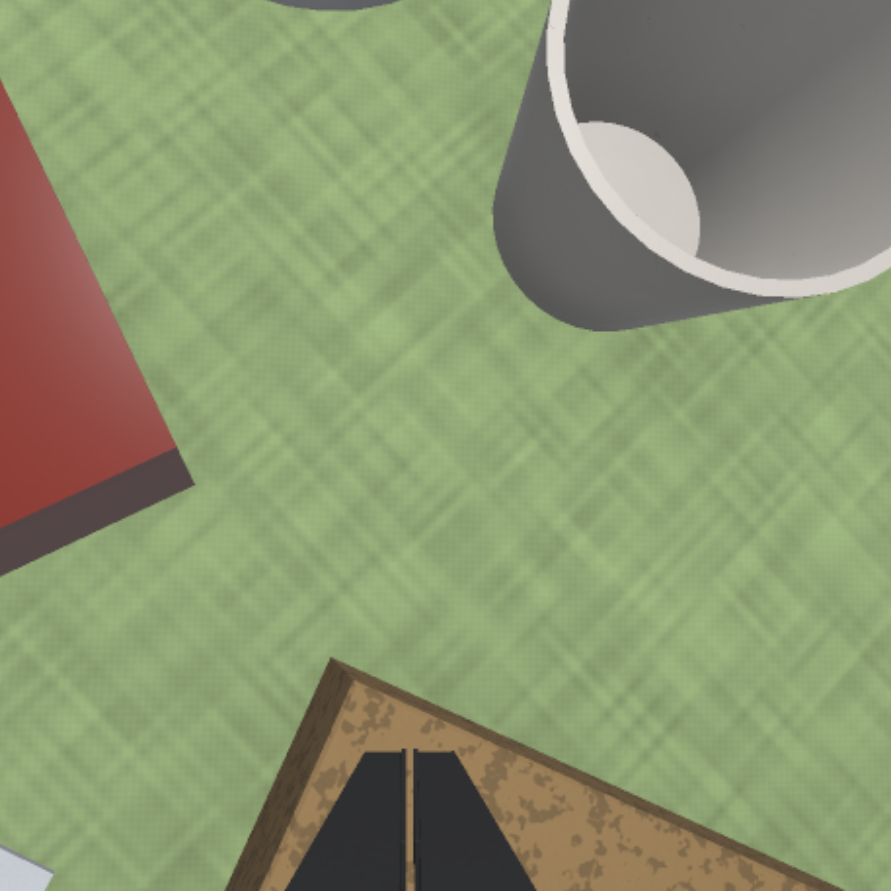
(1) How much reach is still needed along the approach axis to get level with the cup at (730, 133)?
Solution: about 12 centimeters
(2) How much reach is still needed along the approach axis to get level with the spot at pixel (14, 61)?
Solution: about 12 centimeters
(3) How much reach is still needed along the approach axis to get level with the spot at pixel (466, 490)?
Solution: about 10 centimeters
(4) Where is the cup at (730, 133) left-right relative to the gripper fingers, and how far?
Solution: 8 centimeters to the right
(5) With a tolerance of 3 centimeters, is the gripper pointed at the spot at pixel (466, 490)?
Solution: yes
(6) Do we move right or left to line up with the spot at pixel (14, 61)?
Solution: left
